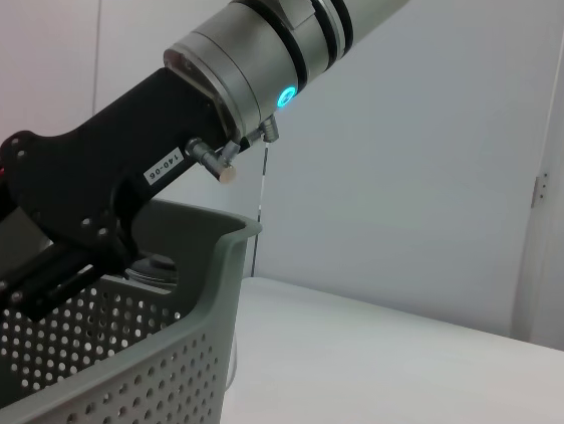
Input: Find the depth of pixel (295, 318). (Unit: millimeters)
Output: Approx. 791 mm
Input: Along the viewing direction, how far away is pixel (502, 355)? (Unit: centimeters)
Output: Approx. 75.1 cm
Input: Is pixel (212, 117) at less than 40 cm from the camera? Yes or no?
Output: Yes
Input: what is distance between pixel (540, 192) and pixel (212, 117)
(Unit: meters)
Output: Approx. 0.674 m
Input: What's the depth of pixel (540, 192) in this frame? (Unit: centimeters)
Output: Approx. 84.6 cm
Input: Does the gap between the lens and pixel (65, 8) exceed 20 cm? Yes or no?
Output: Yes
